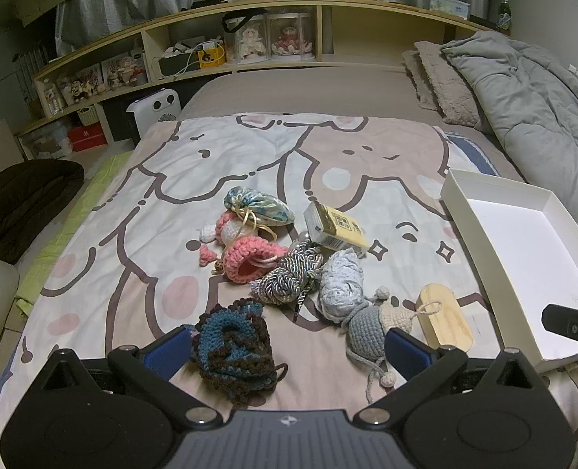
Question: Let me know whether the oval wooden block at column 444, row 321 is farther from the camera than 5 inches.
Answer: Yep.

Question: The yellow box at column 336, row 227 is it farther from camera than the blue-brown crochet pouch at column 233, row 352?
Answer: Yep.

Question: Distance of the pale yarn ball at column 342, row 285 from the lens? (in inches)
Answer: I'd say 10.8 inches.

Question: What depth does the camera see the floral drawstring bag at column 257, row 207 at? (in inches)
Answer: Maybe 12.9 inches.

